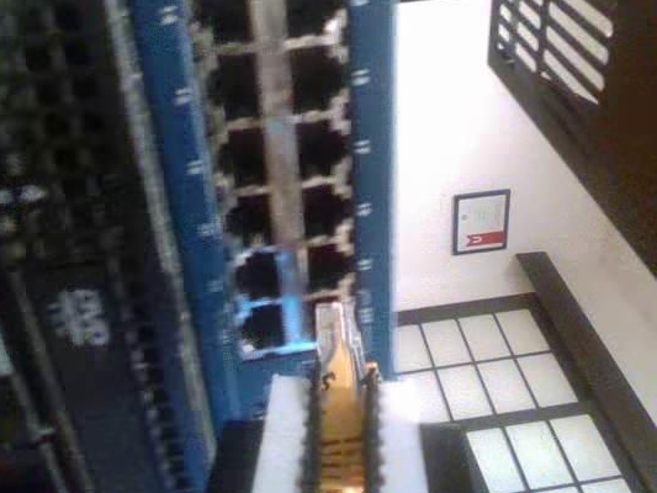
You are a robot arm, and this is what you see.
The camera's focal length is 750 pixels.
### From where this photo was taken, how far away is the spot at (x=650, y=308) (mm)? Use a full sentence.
Seen from the camera, the spot at (x=650, y=308) lies at a depth of 4407 millimeters.

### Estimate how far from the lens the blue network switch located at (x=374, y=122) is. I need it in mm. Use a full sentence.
The range from the camera to the blue network switch located at (x=374, y=122) is 141 millimeters.

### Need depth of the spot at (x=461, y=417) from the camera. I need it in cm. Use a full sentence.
The distance between the lens and the spot at (x=461, y=417) is 402.9 centimeters.

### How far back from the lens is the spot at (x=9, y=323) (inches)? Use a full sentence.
Relative to the camera, the spot at (x=9, y=323) sits at a depth of 5.6 inches.

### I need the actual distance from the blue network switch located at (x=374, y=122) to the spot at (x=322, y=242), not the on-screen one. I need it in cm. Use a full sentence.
The actual distance between the blue network switch located at (x=374, y=122) and the spot at (x=322, y=242) is close to 2.9 centimeters.

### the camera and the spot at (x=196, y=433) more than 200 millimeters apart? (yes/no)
no

